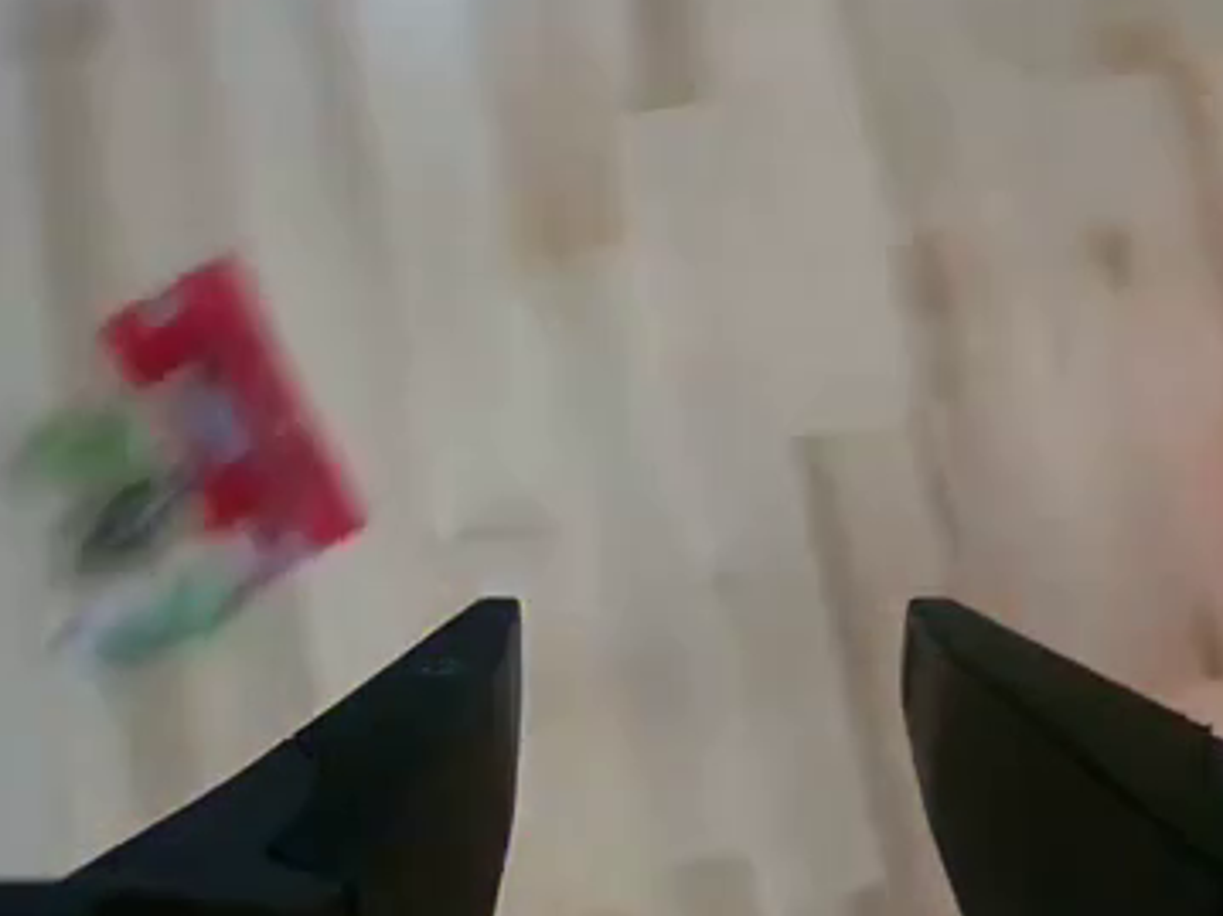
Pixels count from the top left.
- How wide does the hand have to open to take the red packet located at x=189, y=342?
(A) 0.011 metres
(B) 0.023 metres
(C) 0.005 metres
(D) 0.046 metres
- D
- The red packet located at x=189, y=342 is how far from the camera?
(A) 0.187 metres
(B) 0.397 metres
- B
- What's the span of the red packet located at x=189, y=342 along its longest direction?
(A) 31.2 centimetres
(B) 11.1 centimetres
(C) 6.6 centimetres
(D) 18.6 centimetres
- B
